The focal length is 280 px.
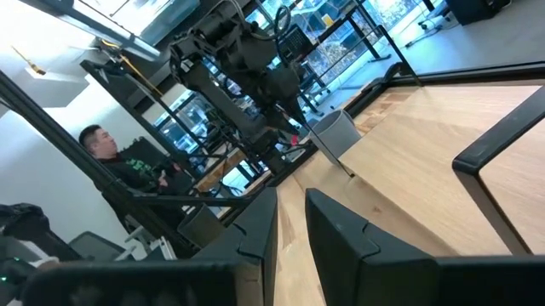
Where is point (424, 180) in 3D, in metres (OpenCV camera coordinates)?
(0.169, 0.032, 0.304)

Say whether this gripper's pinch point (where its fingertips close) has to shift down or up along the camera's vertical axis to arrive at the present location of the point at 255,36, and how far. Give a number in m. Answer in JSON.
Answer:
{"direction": "up", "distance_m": 0.203}

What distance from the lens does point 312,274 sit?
386mm

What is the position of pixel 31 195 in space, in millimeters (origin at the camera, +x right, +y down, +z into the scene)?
(-2857, 529, 3272)

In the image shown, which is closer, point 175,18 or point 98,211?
point 98,211

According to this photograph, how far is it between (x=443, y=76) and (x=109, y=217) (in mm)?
3919

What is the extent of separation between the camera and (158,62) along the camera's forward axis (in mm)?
3961

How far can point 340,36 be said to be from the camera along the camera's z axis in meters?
3.847

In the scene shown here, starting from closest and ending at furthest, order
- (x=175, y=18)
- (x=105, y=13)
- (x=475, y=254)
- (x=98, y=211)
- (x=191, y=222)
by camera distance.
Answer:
(x=475, y=254) < (x=191, y=222) < (x=105, y=13) < (x=98, y=211) < (x=175, y=18)

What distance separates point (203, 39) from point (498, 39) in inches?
115.36

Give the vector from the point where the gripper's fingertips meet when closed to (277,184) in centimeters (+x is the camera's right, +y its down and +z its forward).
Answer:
(0.5, 7.0, 65.4)

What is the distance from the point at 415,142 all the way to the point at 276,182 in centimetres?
44.0

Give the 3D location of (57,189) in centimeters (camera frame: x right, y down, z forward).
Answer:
(-260.9, 46.8, 334.6)

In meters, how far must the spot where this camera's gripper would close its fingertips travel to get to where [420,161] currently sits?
0.281

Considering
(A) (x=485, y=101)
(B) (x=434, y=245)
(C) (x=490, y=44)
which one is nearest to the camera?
(B) (x=434, y=245)

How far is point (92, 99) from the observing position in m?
3.696

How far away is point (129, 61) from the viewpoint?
380.1 cm

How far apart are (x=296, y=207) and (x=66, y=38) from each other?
3845 millimetres

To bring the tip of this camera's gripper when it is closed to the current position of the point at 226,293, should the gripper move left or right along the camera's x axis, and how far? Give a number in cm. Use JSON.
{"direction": "left", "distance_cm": 1.6}

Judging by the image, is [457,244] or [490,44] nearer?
[457,244]

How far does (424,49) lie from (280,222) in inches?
146.86

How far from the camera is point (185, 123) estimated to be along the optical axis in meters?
3.408

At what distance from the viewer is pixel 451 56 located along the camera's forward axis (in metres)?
2.757

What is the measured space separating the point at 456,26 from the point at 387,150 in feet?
12.602

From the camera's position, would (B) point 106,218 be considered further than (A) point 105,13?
Yes

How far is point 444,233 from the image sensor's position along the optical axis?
239mm

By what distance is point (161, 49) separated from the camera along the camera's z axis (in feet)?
12.930
